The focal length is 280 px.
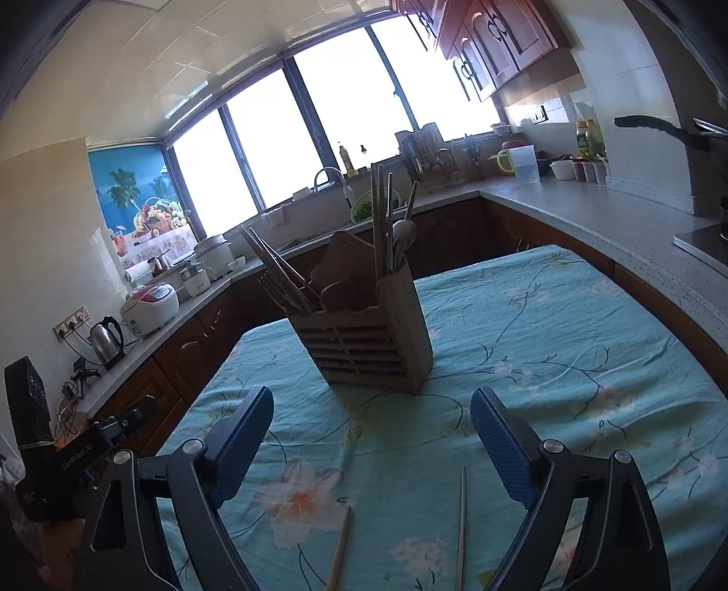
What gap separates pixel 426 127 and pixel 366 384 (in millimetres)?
1613

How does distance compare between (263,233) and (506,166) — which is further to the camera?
(263,233)

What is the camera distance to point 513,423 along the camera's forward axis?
0.080 metres

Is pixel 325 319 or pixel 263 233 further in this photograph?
pixel 263 233

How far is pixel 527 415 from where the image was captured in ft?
0.705

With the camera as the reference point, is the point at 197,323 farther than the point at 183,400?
Yes

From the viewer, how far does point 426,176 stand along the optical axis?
145.8cm

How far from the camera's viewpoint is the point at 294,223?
6.063ft

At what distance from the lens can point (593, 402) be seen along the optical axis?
18.7cm

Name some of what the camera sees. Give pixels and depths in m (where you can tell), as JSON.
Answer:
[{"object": "slatted wooden utensil holder", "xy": [373, 346], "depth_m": 0.294}, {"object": "spoon", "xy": [403, 232], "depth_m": 0.266}, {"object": "pale counter", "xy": [614, 214]}, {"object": "loose wooden chopstick", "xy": [340, 550], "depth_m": 0.163}]

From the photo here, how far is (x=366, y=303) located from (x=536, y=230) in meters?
0.594

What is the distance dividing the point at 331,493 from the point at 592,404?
258 millimetres

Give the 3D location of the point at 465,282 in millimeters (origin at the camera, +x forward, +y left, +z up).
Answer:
(491, -175, 53)

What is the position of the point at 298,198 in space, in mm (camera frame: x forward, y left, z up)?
(1797, 494, 790)

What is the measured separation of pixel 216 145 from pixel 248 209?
2.212ft

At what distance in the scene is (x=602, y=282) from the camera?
1.055 ft

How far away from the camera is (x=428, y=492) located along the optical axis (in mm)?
193

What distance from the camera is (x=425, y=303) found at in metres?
0.481
